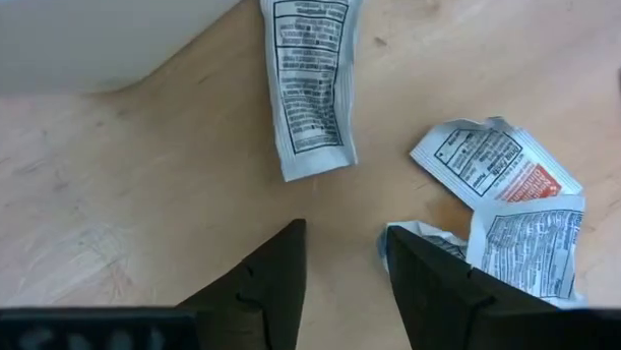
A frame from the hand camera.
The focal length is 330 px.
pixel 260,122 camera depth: 10.0 cm
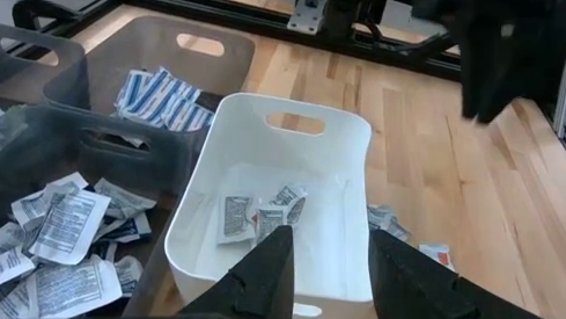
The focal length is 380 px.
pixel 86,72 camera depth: 36.9 cm
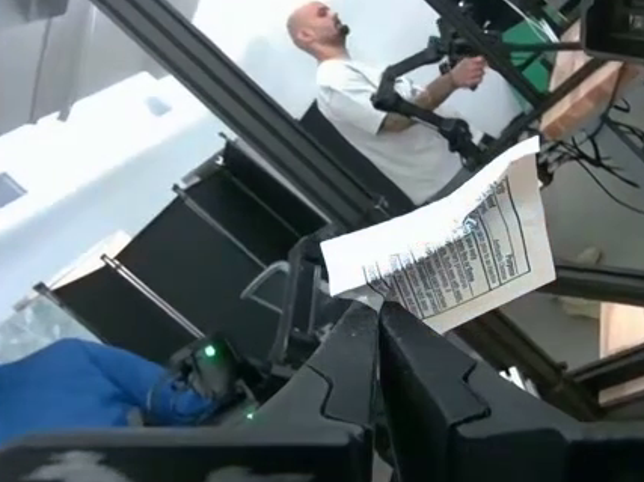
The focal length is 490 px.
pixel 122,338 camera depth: 252.1 cm
